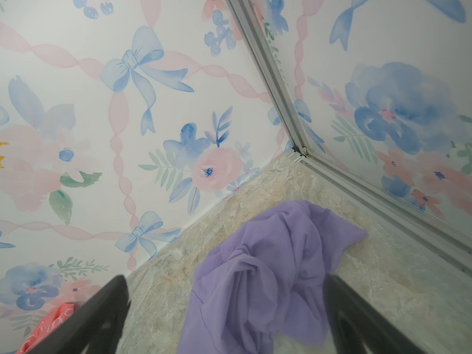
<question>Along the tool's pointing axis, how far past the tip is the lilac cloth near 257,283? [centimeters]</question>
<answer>Counting only the direction the gripper points, the lilac cloth near 257,283 is ahead of the jaw tips by 12.4 cm.</answer>
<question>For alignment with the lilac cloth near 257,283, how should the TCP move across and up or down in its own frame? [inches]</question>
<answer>The alignment correction needed for the lilac cloth near 257,283 in gripper coordinates is 1.8 in right and 6.7 in down.</answer>
